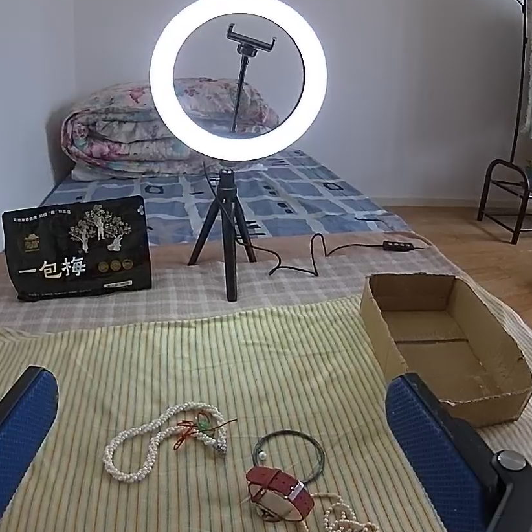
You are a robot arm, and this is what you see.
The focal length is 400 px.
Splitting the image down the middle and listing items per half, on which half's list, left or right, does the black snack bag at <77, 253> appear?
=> left
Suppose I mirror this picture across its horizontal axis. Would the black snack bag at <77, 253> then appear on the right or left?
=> left
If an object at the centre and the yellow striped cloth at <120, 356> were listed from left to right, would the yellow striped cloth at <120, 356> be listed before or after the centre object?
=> before
